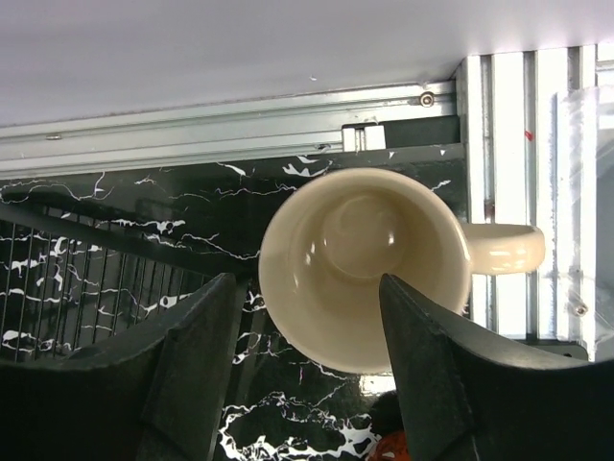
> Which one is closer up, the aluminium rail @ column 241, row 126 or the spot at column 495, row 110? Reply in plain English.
From the camera's viewpoint, the closer of the aluminium rail @ column 241, row 126 and the spot at column 495, row 110 is the spot at column 495, row 110.
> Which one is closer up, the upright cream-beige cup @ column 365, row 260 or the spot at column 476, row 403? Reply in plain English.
From the camera's viewpoint, the closer of the upright cream-beige cup @ column 365, row 260 and the spot at column 476, row 403 is the spot at column 476, row 403.
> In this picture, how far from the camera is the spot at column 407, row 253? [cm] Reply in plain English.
From the lens, the spot at column 407, row 253 is about 28.5 cm away.
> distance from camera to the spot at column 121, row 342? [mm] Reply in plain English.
The spot at column 121, row 342 appears at a camera distance of 82 mm.
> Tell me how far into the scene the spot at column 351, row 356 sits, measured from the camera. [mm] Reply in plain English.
In this image, the depth of the spot at column 351, row 356 is roughly 172 mm.
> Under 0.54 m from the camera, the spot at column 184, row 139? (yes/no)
Yes
